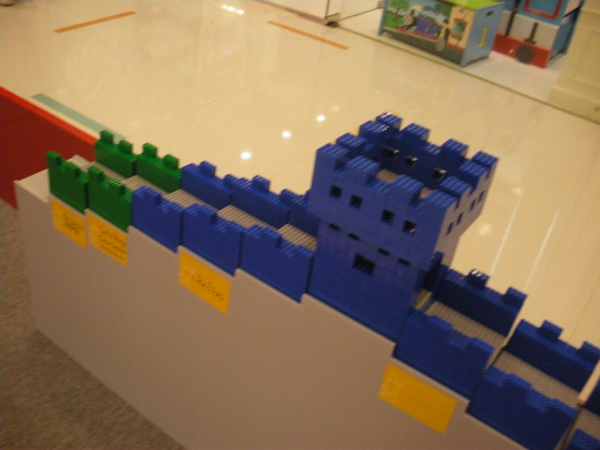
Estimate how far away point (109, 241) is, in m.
1.24
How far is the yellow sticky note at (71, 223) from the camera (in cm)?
131.3
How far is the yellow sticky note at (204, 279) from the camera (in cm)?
111.0
